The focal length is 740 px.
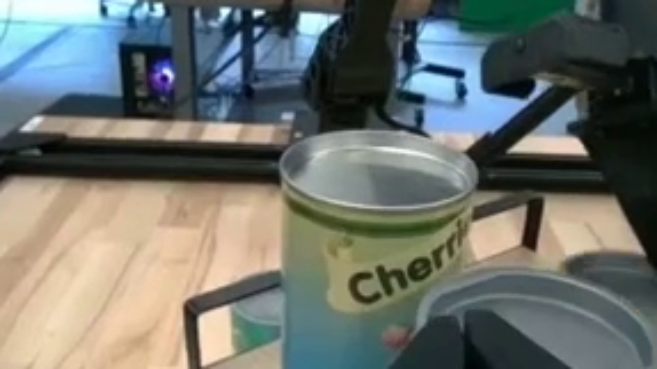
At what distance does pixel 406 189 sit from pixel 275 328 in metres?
0.222

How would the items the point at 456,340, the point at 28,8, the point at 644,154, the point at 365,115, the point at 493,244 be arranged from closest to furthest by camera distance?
1. the point at 456,340
2. the point at 644,154
3. the point at 493,244
4. the point at 365,115
5. the point at 28,8

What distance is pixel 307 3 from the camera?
2.158 metres

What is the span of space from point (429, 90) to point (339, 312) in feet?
11.765

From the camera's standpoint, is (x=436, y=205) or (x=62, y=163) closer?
(x=436, y=205)

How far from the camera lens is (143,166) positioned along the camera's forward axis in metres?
0.851

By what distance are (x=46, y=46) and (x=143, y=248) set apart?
4.157 metres

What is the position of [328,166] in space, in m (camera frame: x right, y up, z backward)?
(0.001, 0.006, -0.258)

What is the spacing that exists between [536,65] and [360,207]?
0.101m

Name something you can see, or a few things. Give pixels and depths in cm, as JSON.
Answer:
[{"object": "tall cherry can", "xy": [371, 280], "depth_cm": 23.6}]

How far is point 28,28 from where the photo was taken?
15.785ft

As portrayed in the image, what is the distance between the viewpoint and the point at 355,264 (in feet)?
0.768

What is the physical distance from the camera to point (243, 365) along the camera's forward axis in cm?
31.0

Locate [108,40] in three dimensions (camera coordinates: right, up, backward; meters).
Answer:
(-1.337, 0.881, -4.717)

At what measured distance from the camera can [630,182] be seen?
12.63 inches

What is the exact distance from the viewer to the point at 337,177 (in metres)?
0.252

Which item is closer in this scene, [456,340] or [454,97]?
[456,340]

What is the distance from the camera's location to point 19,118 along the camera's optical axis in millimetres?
3477
